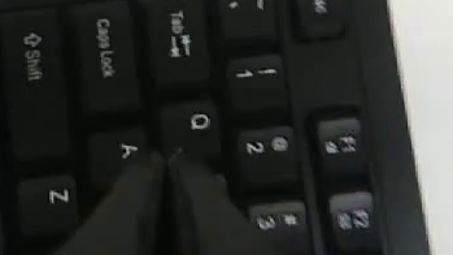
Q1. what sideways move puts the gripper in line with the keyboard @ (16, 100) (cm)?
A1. left: 3.8 cm

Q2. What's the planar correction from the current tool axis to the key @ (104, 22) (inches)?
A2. left: 0.6 in, up: 0.8 in

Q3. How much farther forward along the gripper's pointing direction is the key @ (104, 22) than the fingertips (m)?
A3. 0.061 m

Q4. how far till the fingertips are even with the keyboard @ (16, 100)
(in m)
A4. 0.051 m

